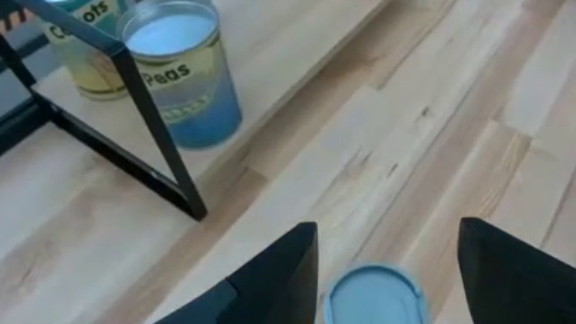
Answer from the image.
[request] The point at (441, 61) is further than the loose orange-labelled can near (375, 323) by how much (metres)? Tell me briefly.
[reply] Looks like 0.210 m.
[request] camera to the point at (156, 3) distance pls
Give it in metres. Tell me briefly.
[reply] It's roughly 0.339 m from the lens.
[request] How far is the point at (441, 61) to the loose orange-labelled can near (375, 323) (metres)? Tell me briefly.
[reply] Approximately 0.319 m.
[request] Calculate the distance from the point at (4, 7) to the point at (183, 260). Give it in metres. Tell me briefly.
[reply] Roughly 2.253 m in a straight line.
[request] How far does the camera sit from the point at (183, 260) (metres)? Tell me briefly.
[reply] Roughly 0.377 m.
